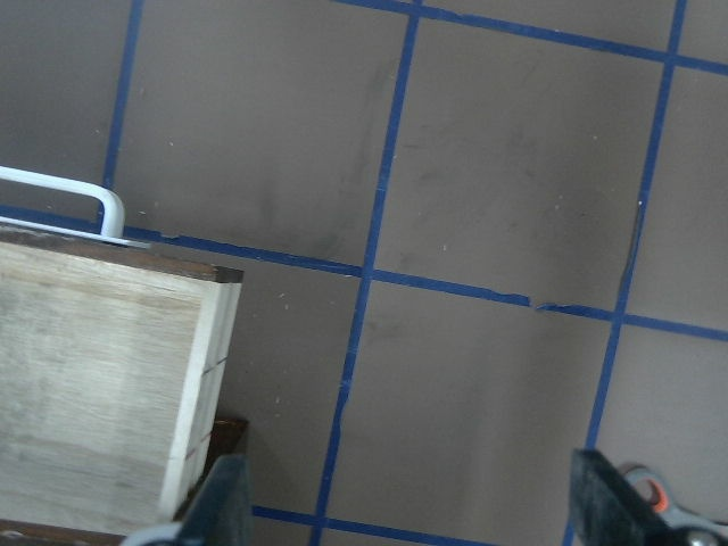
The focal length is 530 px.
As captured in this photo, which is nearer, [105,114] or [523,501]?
[105,114]

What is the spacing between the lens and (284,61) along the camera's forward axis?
1.541 ft

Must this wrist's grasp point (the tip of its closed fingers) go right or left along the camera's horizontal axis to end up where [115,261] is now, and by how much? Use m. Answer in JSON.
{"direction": "left", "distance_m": 0.151}

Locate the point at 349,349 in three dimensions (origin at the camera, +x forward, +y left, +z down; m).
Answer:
(0.488, 0.014, 0.069)

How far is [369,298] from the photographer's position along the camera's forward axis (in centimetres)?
48.5

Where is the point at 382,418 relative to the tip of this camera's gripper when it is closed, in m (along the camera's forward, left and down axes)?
(0.333, -0.004, 0.076)

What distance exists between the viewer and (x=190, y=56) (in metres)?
0.468

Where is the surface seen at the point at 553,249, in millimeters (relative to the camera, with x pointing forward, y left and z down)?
(486, -173, -23)

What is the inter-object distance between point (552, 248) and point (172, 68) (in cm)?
37.8

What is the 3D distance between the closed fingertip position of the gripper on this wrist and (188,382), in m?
0.194

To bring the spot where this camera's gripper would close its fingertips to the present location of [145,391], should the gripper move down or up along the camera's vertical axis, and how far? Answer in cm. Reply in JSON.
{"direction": "down", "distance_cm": 2.2}

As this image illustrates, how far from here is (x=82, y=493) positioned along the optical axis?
359 mm

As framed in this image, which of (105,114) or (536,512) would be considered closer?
(105,114)

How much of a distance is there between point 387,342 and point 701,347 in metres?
0.296

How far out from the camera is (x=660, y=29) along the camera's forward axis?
47.4 centimetres

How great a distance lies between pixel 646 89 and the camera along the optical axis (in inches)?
18.81

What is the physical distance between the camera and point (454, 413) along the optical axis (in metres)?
0.494

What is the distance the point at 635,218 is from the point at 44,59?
0.550m

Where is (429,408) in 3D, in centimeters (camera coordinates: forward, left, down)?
(49.3, -6.0, 12.5)

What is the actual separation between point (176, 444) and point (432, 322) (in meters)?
0.253

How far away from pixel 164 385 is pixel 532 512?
1.187 ft

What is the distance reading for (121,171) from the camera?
18.64 inches

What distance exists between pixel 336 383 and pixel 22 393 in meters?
0.246

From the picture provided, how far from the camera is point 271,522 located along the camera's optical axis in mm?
497
